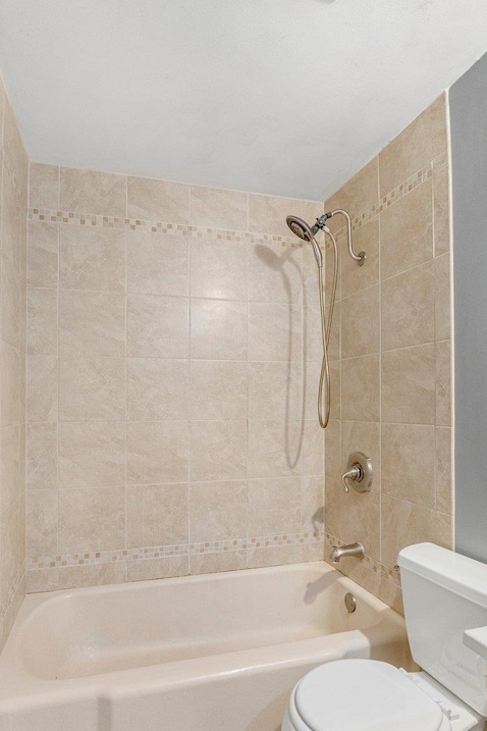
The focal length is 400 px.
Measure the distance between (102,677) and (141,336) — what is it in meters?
1.31

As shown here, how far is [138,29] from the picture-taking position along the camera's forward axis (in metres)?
1.20

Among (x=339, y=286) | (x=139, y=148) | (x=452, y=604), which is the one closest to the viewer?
(x=452, y=604)

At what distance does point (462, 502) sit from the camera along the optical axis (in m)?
1.33

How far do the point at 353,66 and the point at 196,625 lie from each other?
87.3 inches

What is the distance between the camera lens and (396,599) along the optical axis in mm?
1546

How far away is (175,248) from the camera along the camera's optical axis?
76.7 inches

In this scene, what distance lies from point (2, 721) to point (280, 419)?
60.4 inches

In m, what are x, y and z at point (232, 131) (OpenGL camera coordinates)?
(-0.05, 0.89, -1.64)

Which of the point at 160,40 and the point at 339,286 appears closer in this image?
the point at 160,40

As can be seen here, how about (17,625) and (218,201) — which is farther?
(218,201)

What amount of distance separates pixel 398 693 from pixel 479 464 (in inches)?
27.0

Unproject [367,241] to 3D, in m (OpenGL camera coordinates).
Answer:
(0.53, 0.53, -1.86)

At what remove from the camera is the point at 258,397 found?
2025 millimetres

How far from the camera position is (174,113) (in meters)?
1.54

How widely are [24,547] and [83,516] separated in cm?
27

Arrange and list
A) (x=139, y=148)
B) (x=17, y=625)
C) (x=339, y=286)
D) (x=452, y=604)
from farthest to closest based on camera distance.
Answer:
(x=339, y=286) > (x=139, y=148) > (x=17, y=625) > (x=452, y=604)

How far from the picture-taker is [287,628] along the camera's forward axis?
6.11ft

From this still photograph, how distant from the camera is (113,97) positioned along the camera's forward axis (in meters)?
1.44

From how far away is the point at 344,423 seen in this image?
1949 millimetres

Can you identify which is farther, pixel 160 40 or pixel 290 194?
pixel 290 194

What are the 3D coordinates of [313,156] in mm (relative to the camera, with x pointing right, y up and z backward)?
(285, 872, -1833)

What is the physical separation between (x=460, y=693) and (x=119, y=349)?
66.8 inches
